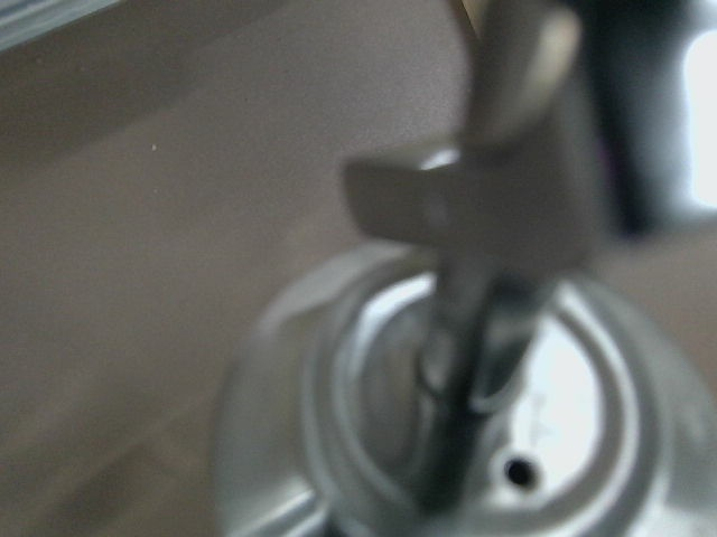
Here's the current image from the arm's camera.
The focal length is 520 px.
more remote of pixel (364, 468) and pixel (175, 521): pixel (175, 521)
pixel (223, 247) to pixel (152, 332) dist: 53 mm
measured depth of pixel (152, 332): 251 mm
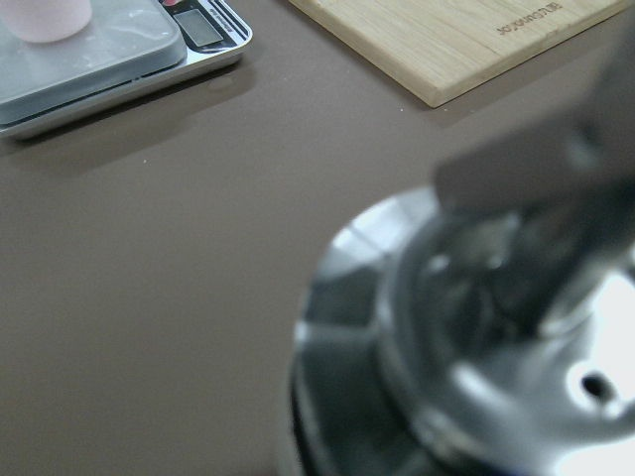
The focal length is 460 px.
more remote of pixel (362, 371) and pixel (216, 280): pixel (216, 280)
pixel (150, 314) to pixel (467, 282) dist: 160 mm
measured depth of pixel (163, 194): 286 mm
